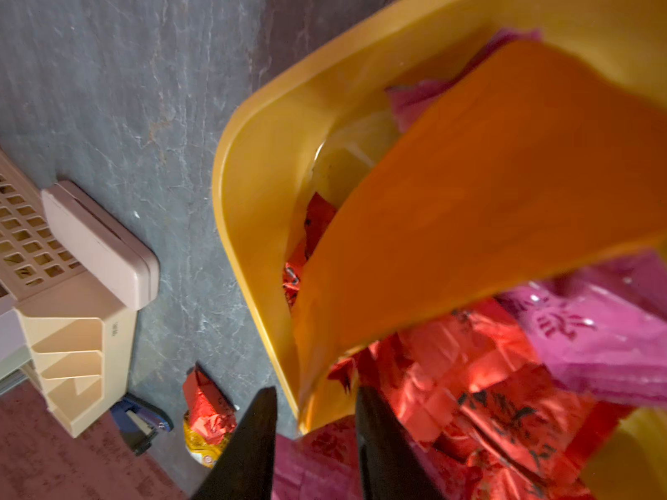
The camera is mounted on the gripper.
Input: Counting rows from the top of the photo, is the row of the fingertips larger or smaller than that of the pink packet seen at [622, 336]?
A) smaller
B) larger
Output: B
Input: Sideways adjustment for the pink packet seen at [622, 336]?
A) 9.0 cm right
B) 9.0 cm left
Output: A
